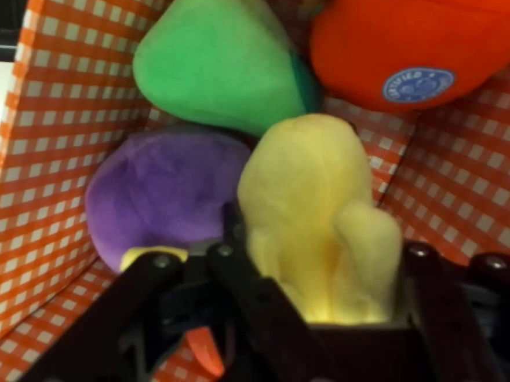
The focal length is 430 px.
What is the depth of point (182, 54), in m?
0.16
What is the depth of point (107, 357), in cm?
8.5
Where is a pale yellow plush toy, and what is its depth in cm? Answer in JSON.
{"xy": [322, 238], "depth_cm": 13.5}
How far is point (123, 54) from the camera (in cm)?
18.2
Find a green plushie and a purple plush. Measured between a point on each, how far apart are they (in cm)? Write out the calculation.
Green plushie: at (222, 73), depth ≈ 15.8 cm
Purple plush: at (163, 184), depth ≈ 17.1 cm
Offset in the image plane ≈ 4.8 cm
Depth offset = 17.1 - 15.8 = 1.3 cm
Distance = √(offset in the image plane² + depth offset²) = √(4.8² + 1.3²) = 5.0 cm
